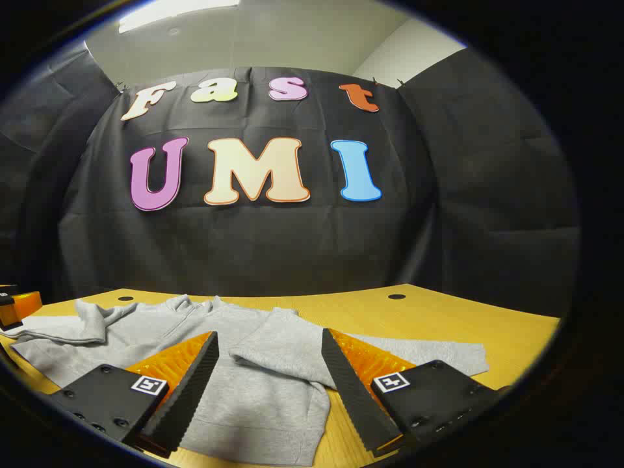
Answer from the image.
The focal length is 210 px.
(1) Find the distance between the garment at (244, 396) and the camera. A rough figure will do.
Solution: 149 mm
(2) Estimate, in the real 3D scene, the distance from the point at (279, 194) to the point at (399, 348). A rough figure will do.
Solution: 622 mm
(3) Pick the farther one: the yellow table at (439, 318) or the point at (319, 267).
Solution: The point at (319, 267)
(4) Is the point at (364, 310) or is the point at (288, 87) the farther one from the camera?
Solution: The point at (288, 87)
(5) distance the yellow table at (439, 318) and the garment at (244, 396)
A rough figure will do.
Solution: 436 mm
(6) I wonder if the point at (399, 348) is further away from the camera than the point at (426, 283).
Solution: Nope
